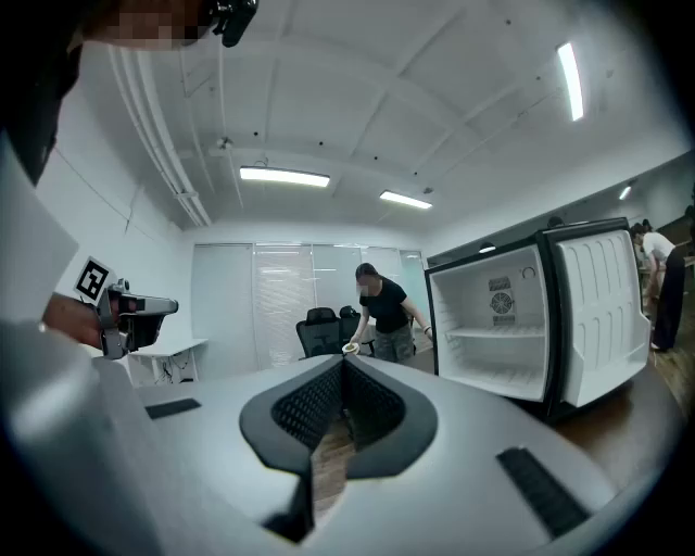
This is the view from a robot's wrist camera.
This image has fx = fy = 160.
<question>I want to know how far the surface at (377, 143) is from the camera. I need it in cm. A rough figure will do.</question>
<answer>about 242cm</answer>
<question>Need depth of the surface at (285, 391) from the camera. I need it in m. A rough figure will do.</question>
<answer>about 0.06m</answer>
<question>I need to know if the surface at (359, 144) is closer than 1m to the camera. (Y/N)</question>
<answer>N</answer>
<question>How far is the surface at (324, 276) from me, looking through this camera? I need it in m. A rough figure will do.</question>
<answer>about 3.31m</answer>
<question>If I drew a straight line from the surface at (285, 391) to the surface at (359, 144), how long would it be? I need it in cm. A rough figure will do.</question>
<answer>about 338cm</answer>
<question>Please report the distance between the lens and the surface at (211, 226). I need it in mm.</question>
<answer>about 2642mm</answer>
